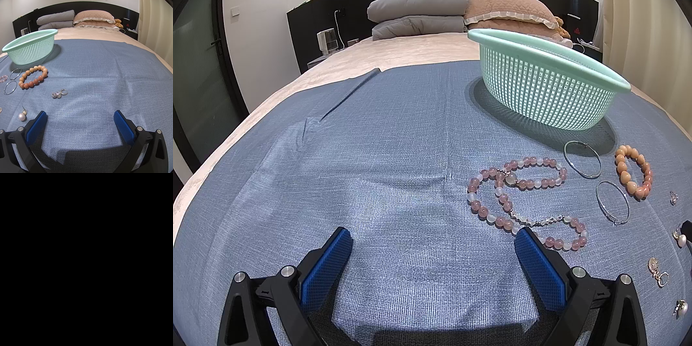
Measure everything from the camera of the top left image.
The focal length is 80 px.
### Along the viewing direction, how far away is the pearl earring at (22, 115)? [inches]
3.4 inches.

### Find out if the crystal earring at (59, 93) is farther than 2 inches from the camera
Yes.

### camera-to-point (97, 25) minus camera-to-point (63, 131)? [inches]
36.6 inches.

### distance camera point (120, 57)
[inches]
9.2 inches.

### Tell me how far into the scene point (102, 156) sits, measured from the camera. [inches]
2.6 inches.

